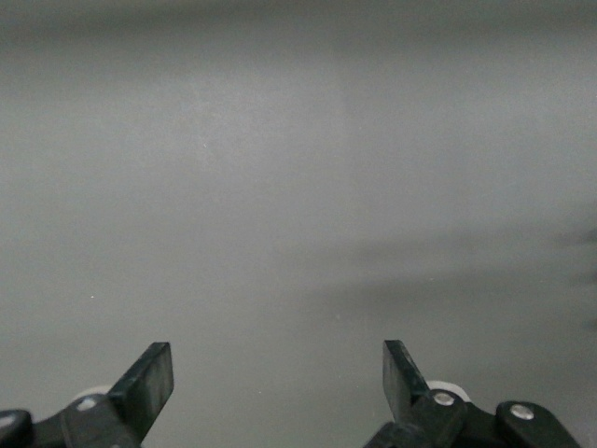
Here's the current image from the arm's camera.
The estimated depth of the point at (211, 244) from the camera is 55.3 centimeters.
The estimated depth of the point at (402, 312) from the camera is 56.7 centimeters.
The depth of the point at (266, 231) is 55.0 centimeters.
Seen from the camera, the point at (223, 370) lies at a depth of 58.3 centimeters.
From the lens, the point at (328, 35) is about 50.8 centimeters away.
